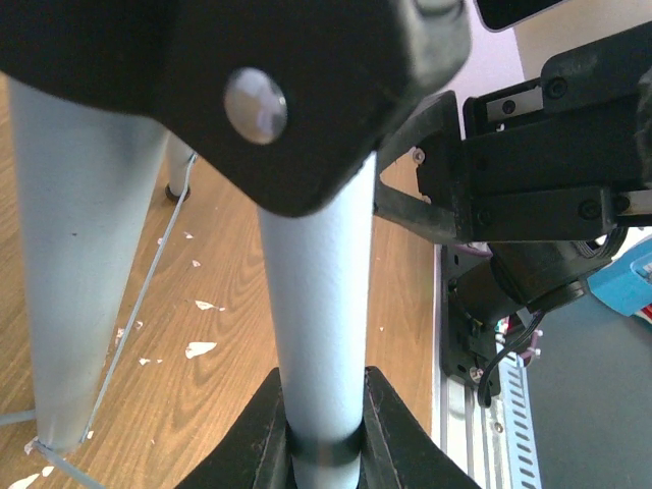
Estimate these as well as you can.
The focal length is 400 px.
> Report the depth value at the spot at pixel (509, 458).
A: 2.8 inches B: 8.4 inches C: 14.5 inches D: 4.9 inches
C
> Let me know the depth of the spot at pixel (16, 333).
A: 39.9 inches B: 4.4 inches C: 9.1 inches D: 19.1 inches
C
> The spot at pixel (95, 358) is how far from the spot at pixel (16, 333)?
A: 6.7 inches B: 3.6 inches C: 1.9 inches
A
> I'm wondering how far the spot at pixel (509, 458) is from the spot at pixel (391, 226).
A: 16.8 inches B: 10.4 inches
B
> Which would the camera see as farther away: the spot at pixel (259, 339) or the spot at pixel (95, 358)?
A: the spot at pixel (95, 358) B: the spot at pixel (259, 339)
B
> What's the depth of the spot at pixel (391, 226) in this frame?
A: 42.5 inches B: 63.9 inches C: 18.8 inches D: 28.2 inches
C
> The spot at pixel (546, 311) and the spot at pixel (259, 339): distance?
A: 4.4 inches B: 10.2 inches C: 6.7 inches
B
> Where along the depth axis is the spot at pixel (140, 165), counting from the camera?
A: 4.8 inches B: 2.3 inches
B
